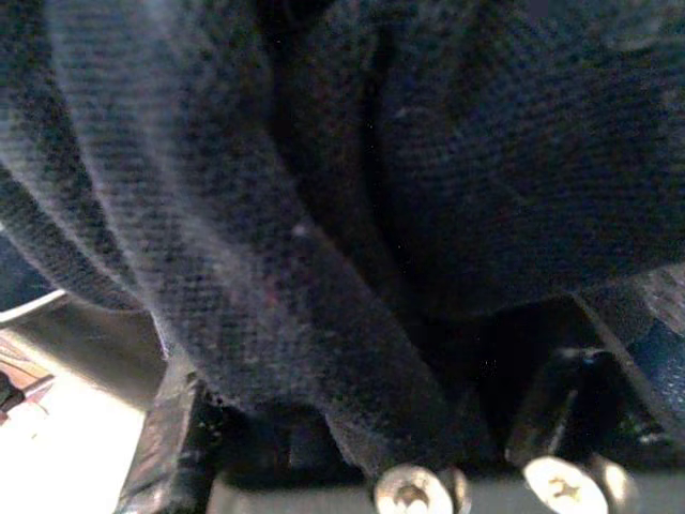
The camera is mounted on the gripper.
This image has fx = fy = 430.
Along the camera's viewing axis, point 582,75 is 47mm out.
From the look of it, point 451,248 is 55mm from the camera.
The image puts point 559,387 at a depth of 61mm.
